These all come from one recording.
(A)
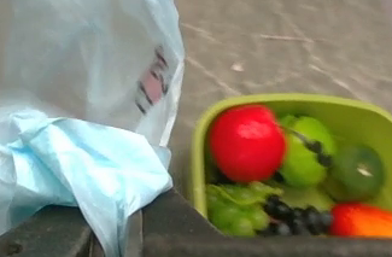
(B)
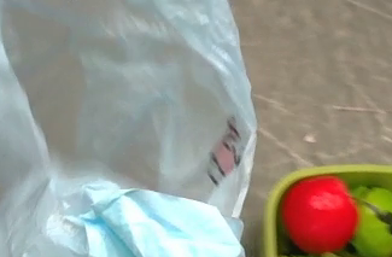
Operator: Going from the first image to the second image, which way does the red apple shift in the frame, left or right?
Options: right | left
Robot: right
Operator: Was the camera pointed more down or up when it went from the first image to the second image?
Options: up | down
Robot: up
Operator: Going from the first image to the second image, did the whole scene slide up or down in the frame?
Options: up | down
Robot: down
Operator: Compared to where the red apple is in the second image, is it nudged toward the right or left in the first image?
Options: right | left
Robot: left
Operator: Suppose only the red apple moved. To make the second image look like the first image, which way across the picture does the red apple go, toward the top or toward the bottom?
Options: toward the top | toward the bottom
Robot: toward the top
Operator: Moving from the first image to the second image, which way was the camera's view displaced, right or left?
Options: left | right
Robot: left
